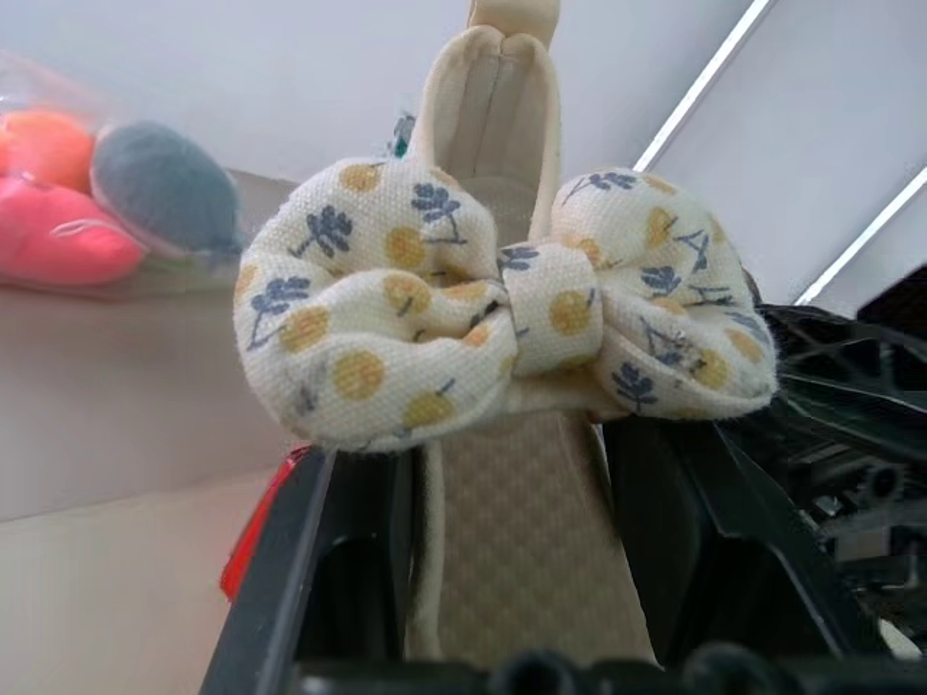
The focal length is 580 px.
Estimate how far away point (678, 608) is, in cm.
6.6
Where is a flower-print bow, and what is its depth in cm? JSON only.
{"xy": [391, 332], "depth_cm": 6.2}
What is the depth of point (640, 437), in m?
0.075
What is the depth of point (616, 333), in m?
0.064
